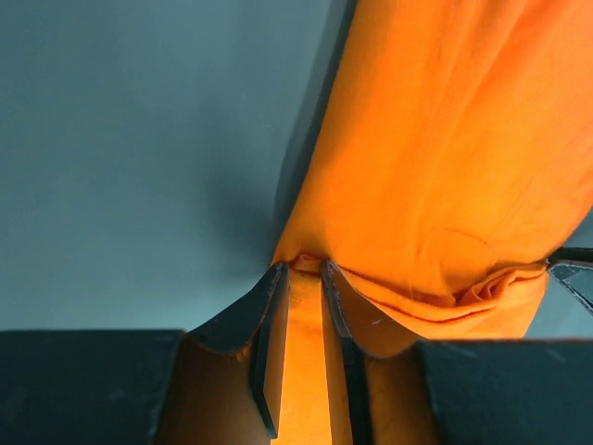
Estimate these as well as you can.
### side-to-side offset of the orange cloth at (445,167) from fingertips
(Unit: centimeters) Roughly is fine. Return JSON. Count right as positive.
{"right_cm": 6}

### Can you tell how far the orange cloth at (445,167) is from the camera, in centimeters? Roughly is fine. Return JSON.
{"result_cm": 15}

